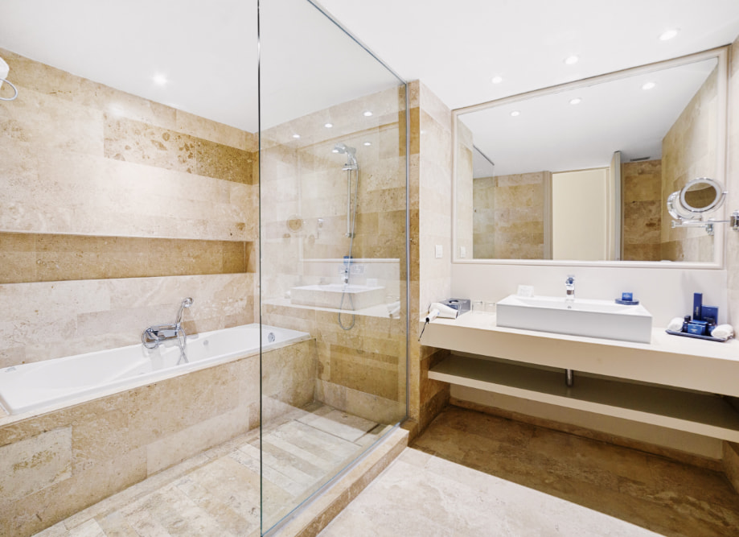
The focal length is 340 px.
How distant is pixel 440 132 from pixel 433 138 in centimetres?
15

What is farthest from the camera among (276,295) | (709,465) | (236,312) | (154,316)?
(236,312)

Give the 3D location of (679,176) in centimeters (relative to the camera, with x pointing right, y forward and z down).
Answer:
(184, 199, -54)

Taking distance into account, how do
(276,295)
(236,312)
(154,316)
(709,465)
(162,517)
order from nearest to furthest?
(276,295), (162,517), (709,465), (154,316), (236,312)

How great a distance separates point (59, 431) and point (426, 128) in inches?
105

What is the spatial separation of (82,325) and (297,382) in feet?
6.40

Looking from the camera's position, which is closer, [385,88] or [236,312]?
[385,88]

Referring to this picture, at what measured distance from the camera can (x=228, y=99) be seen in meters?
2.62

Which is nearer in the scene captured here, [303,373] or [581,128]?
[303,373]

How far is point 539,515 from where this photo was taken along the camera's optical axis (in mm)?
1639

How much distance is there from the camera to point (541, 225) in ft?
7.84

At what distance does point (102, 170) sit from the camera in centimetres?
241

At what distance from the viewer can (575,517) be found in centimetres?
163

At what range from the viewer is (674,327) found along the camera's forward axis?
1.87 metres

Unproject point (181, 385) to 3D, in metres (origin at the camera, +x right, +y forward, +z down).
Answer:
(-1.14, 2.04, 0.71)

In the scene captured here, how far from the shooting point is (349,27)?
69.1 inches

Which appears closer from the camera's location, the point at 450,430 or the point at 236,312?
the point at 450,430

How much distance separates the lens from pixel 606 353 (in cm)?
168

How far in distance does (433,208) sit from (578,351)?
1.25 metres

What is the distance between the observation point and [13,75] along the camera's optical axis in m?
2.04

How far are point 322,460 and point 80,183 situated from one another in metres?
2.42

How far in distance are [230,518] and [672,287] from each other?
2745mm

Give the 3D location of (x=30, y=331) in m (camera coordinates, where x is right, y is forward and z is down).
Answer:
(-2.17, 2.15, 0.40)
